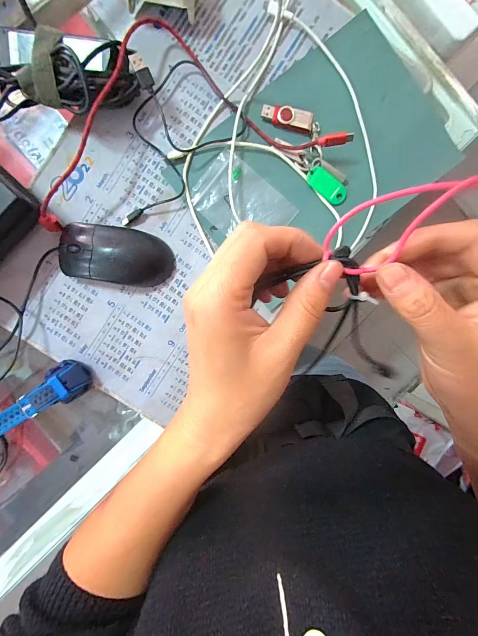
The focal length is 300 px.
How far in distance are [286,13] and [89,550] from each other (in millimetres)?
490

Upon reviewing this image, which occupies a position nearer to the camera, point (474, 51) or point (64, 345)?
point (64, 345)

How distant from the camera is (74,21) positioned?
398 mm

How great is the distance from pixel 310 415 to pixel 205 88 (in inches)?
14.28

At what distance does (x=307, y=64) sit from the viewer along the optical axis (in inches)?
12.51

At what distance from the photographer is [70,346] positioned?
0.334m

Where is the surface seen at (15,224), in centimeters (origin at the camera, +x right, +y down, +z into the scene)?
(-20.6, -8.6, 28.1)

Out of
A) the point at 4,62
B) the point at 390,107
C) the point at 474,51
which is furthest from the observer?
the point at 474,51

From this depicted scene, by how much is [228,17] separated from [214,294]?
34.8 cm

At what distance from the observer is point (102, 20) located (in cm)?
43.8

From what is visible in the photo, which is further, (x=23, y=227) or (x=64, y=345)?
(x=64, y=345)

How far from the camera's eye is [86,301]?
33.1 cm

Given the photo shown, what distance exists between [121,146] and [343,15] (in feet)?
0.874

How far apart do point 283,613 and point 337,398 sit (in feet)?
0.710

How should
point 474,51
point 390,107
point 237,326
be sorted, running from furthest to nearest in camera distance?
point 474,51 > point 390,107 > point 237,326

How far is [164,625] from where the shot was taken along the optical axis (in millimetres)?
155

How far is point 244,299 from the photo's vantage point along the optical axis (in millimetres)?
137

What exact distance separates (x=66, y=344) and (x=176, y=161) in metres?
0.231

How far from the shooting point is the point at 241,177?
322 millimetres

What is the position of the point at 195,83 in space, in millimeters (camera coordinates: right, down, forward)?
(-45, -243, 316)

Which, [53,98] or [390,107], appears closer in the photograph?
[53,98]

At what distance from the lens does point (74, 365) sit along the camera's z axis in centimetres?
32.3

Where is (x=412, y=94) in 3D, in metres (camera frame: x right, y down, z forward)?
(0.183, -0.236, 0.321)
